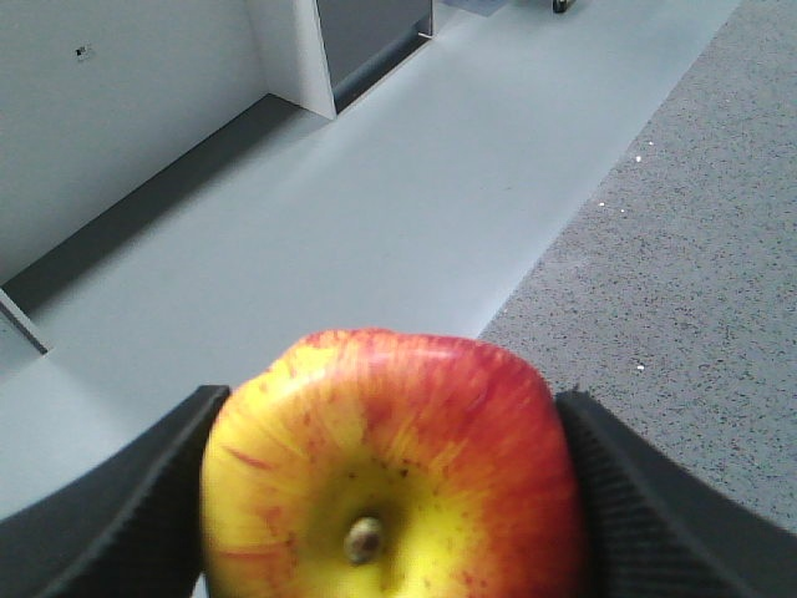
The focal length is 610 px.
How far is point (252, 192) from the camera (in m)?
1.949
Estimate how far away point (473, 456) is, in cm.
9.5
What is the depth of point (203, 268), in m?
1.758
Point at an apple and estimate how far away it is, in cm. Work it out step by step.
Pixel: (386, 464)
Edge pixels: (203, 463), (570, 463)
Apparent size = 570 - 203 = 367 px
Real size ≈ 5.8 cm
Distance = focal length · real size / apparent size = 610 · 5.8 / 367 = 9.6 cm
